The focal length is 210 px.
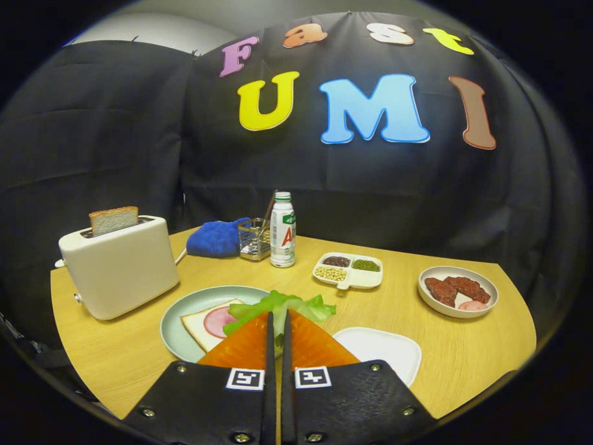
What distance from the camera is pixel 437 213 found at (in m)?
0.516

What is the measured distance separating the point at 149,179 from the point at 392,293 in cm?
114.0

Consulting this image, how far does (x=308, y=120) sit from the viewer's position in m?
0.636

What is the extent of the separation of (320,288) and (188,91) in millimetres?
1270

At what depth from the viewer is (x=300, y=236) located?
756 mm

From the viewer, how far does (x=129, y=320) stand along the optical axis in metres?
0.234

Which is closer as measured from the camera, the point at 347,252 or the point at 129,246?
the point at 129,246

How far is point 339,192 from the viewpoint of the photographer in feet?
2.138

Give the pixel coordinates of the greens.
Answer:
(281, 307)

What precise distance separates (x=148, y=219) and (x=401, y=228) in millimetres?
667

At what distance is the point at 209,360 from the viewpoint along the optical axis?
0.072 metres

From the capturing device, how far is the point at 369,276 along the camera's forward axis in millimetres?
441

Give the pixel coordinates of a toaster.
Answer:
[119, 266]

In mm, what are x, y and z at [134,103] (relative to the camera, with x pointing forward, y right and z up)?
(597, -772, 682)

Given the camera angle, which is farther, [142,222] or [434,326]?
[142,222]

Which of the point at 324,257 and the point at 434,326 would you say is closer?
the point at 434,326

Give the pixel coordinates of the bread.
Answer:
[197,324]

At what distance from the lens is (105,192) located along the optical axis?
2.112 ft

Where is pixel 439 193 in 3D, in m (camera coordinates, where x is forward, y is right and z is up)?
(0.500, 0.422, 0.096)

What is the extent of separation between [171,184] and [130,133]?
1.397 ft
